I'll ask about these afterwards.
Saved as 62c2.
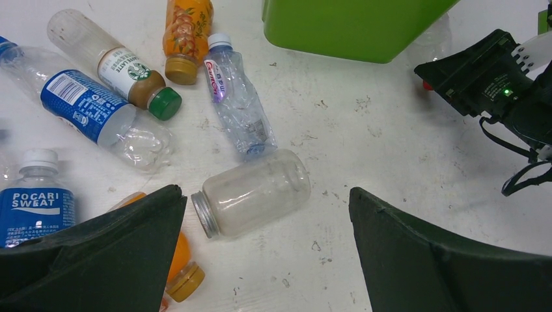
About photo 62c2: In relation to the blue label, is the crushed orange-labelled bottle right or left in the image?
right

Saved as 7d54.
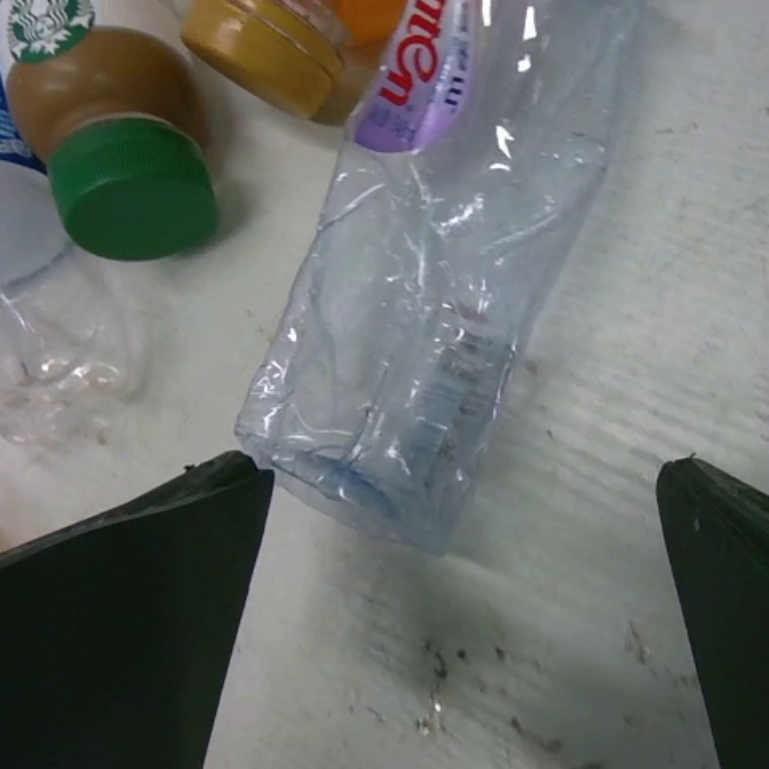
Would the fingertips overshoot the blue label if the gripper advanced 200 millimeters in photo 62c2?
yes

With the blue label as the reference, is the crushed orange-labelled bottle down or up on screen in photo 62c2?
down

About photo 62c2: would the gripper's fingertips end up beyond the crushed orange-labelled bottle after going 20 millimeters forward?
yes

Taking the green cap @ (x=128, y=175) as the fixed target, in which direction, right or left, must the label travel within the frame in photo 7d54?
left

